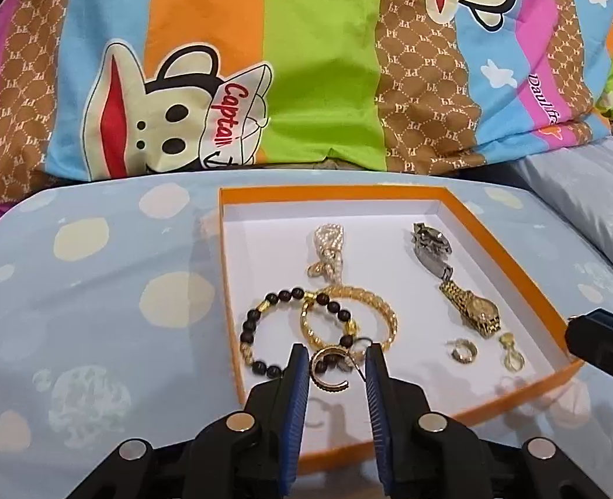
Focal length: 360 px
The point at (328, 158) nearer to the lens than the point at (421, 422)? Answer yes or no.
No.
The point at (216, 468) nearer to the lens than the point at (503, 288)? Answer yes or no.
Yes.
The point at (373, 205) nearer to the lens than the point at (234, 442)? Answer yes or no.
No.
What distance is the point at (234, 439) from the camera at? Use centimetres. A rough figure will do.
Approx. 7 cm.
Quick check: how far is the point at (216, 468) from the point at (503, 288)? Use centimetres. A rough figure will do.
Approx. 25 cm.
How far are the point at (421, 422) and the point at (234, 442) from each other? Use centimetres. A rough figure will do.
Approx. 4 cm.
